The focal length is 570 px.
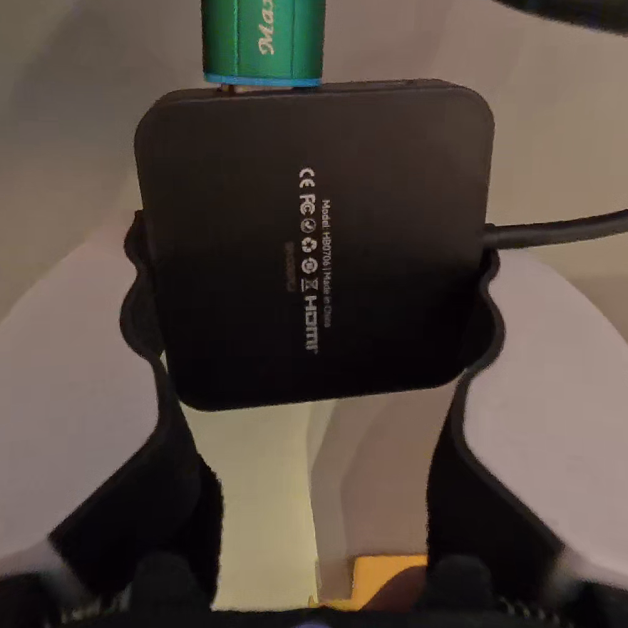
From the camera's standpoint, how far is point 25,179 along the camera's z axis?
20.7cm

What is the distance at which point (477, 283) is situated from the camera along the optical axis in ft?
0.365

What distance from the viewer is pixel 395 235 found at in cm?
10.4

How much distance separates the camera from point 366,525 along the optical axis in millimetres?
263
